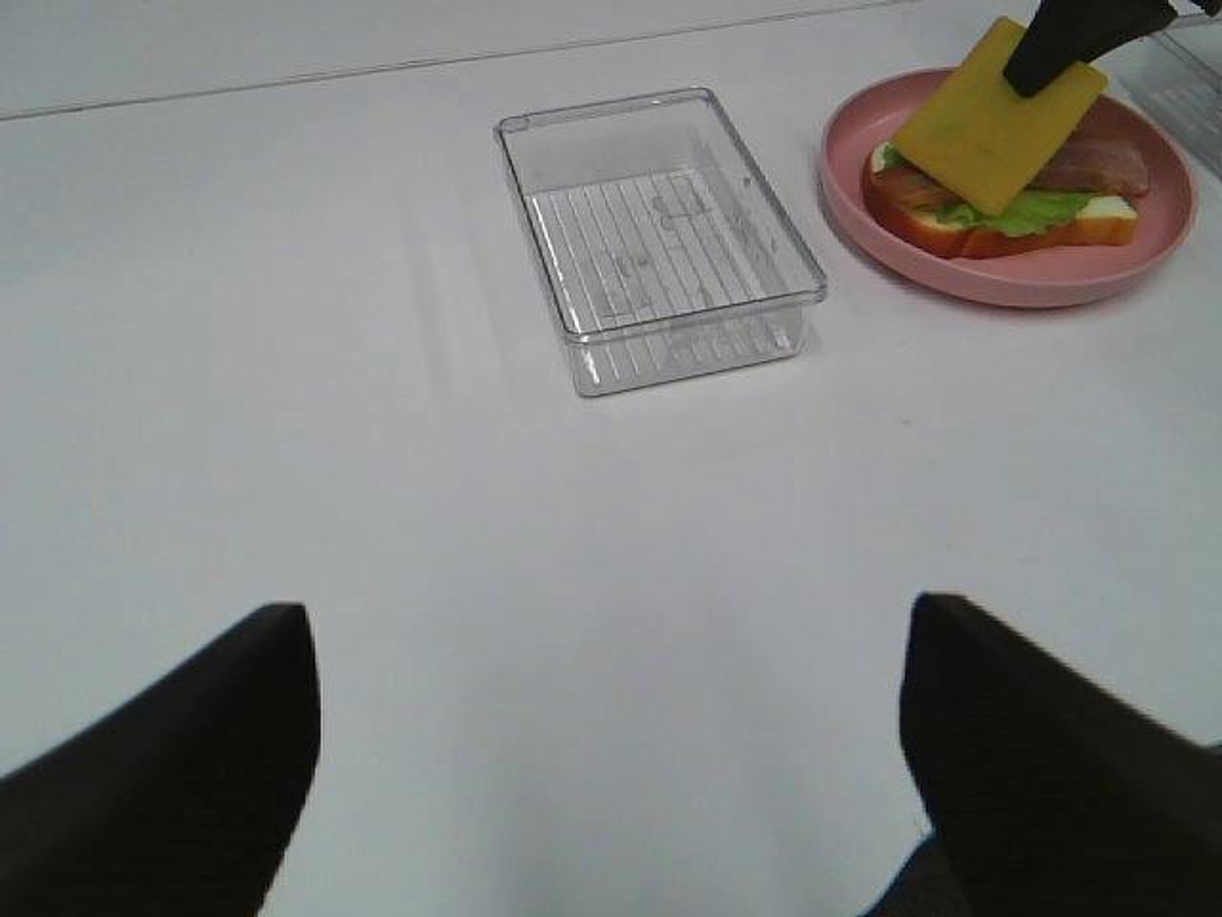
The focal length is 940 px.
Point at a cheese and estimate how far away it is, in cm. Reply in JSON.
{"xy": [982, 138], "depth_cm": 51.6}
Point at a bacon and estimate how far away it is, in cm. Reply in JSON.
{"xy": [1089, 163], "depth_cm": 54.2}
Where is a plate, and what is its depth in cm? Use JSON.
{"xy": [1045, 277], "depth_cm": 52.3}
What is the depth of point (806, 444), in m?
0.46
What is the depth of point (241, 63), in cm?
68.3
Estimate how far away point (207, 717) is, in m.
0.09
